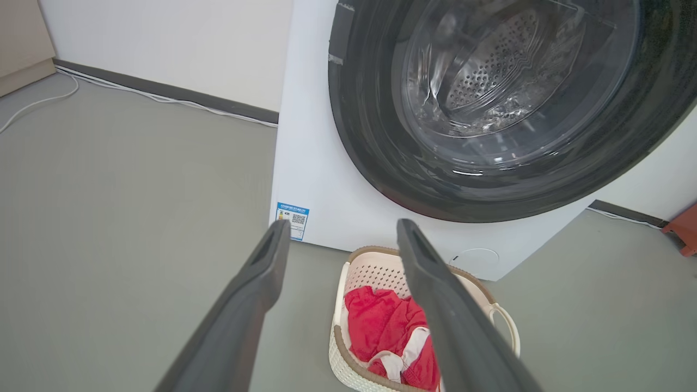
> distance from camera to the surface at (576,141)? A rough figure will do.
395 millimetres.
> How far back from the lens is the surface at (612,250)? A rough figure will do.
948 millimetres.
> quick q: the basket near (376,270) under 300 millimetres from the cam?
Nope.
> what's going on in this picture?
a gripper is reaching down over a laundry basket with clothes in it, in front of a white front-loading washing machine on a grey floor.
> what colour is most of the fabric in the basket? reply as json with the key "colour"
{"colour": "red"}
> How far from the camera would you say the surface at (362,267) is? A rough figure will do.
539 millimetres.
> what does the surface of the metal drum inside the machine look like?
it's shiny metal dotted with lots of small holes.
